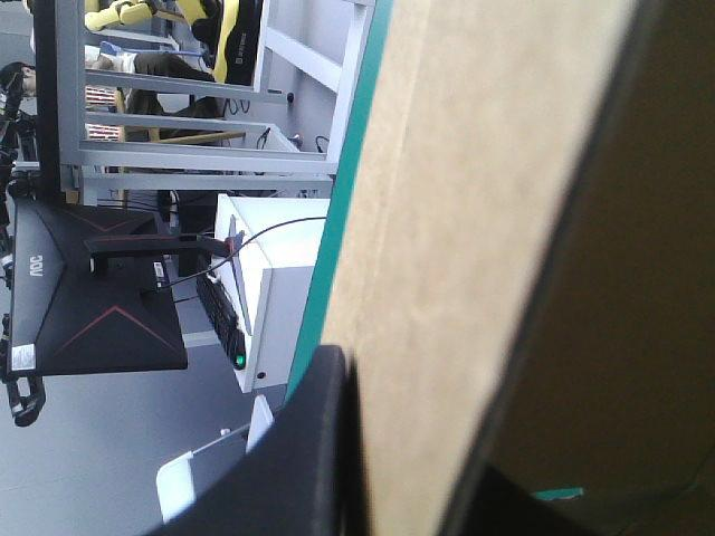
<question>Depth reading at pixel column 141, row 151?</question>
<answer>Its depth is about 1.82 m.</answer>
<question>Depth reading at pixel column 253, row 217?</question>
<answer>Its depth is about 1.65 m.</answer>
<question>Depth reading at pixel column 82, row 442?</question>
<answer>Its depth is about 2.57 m.</answer>
